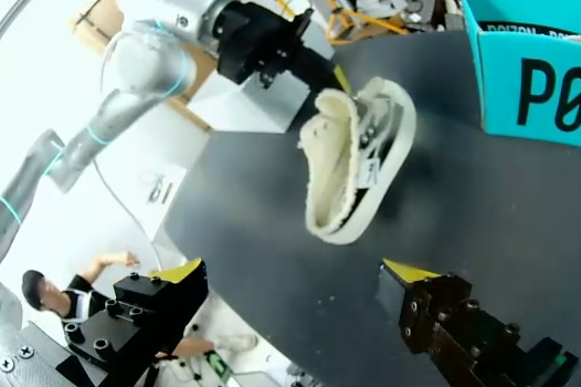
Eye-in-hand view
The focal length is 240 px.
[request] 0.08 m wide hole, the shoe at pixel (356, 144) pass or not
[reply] No
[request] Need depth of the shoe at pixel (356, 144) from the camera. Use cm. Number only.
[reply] 24.3
